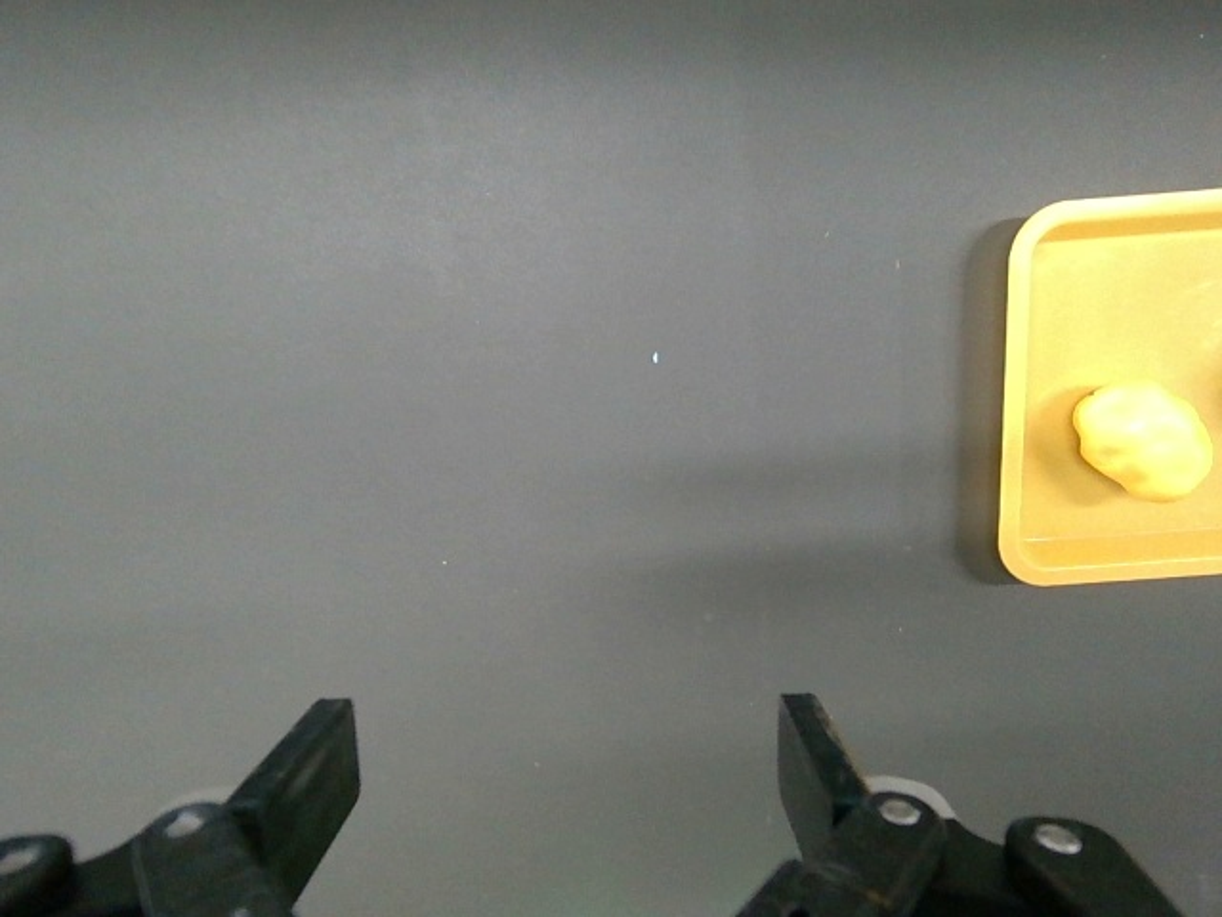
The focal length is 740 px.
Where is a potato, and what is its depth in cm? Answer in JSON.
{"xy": [1142, 440], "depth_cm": 47.7}
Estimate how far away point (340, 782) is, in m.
0.143
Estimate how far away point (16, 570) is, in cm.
56.2
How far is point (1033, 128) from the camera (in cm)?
48.9
